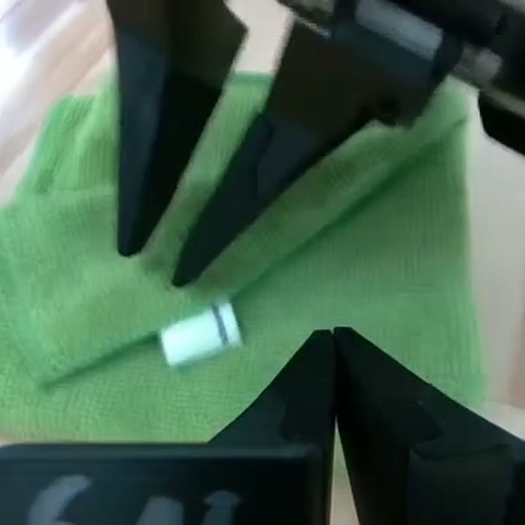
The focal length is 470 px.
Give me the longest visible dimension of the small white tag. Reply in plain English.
It's 2.3cm long.
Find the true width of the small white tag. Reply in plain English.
The small white tag: about 1.3cm.
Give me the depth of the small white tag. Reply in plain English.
14.0cm or so.
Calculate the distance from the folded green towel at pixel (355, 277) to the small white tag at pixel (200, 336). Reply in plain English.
Estimated: 5.2cm.
